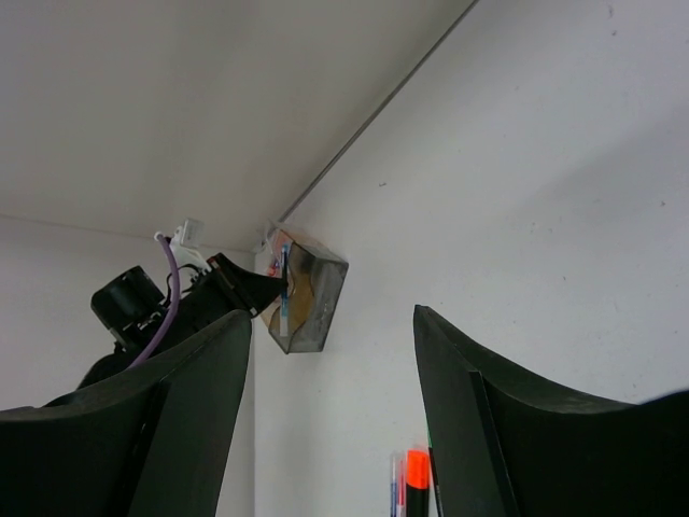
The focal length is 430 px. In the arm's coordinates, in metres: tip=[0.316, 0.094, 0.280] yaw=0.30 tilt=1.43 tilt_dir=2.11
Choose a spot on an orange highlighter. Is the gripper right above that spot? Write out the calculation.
Orange highlighter: pixel (412, 478)
Going straight down, the gripper lands at: (683, 371)
Gap right in the image ≈ -0.266 m
Gap up in the image ≈ -0.069 m
Image right, in the arm's axes = (cos(yaw), sin(yaw)) = (cos(0.30), sin(0.30)) = (0.955, 0.296)
Image up, in the arm's axes = (-sin(yaw), cos(yaw)) = (-0.296, 0.955)
Move = gap right × image right + gap up × image up = -0.266 × (0.955, 0.296) + (-0.069) × (-0.296, 0.955) = (-0.234, -0.145) m
New position = tip + move = (0.316, 0.094) + (-0.234, -0.145) = (0.082, -0.051) m
Distance to move = √((-0.234)² + (-0.145)²) = 0.275 m
Lined up (within 0.02 m)? 0.275 ≥ 0.02, so no
